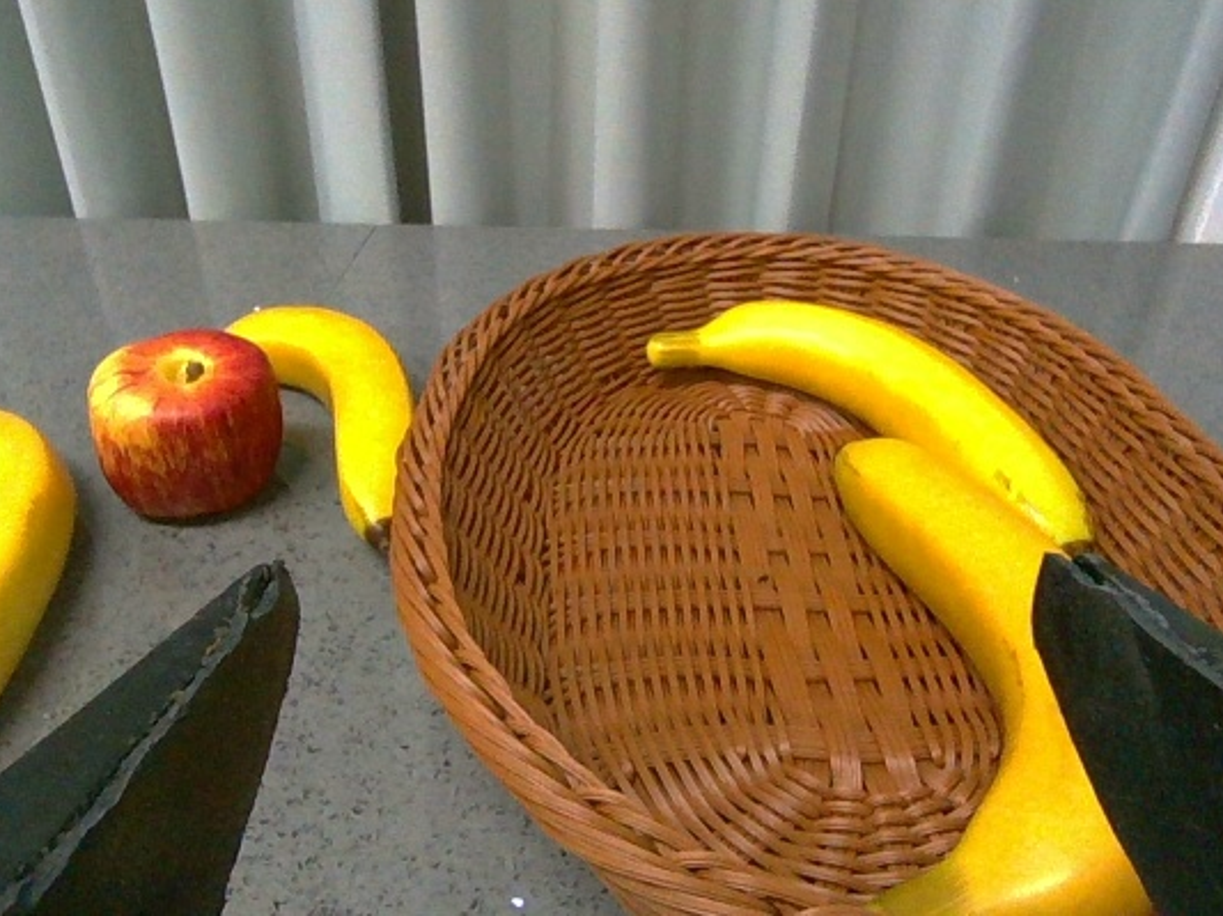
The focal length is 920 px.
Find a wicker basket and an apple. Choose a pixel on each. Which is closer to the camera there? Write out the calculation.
Wicker basket: pixel (657, 627), depth: about 29.5 cm
Apple: pixel (182, 400), depth: about 33.8 cm
Comparison: 29.5 < 33.8
Answer: wicker basket
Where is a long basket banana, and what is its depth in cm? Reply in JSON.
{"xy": [1038, 852], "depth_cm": 18.8}
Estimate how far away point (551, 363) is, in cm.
38.8
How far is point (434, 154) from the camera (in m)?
0.627
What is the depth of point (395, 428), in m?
0.354
